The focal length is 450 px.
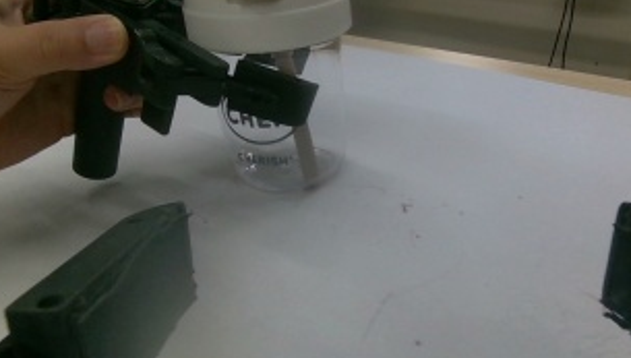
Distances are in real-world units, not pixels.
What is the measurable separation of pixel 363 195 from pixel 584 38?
1.377m

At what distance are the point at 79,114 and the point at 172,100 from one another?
86 millimetres

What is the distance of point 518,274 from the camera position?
189 mm

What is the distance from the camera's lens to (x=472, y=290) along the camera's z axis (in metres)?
0.184

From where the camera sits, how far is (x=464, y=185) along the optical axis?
0.251 metres

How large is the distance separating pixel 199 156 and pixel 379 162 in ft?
0.400

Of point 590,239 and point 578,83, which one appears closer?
point 590,239

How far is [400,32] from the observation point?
1636mm

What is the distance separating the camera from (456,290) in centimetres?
18.5

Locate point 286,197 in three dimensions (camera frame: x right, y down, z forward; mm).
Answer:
(-16, 11, 260)

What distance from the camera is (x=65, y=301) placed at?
0.061 m

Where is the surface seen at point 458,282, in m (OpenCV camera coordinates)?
(0.062, 0.045, 0.190)

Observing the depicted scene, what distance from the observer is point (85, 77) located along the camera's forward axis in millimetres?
241

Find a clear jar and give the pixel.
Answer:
(265, 150)

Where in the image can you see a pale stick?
[303, 150]

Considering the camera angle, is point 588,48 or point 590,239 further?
point 588,48

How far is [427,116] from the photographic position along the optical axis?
33.3 centimetres

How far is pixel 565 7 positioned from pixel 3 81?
146.9 cm

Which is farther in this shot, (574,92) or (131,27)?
(574,92)
